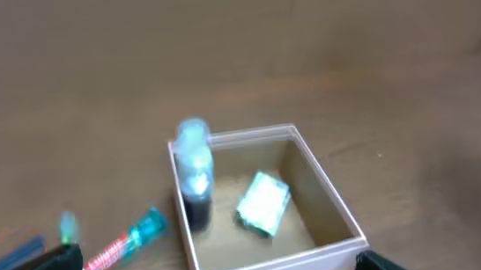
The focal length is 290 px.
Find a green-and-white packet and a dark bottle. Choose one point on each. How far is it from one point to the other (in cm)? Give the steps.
Green-and-white packet: at (262, 202), depth ~ 41.5 cm
Dark bottle: at (193, 176), depth ~ 33.6 cm
Offset across the image ~ 10.4 cm
Depth offset = 41.5 - 33.6 = 7.9 cm
Straight-line distance = sqrt(offset across the image**2 + depth offset**2) = sqrt(10.4**2 + 7.9**2) = 13.1 cm
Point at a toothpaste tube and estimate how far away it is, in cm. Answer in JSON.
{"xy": [123, 246], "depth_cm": 37.3}
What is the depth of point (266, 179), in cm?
44.5
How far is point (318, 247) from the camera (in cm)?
40.3
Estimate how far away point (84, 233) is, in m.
0.40
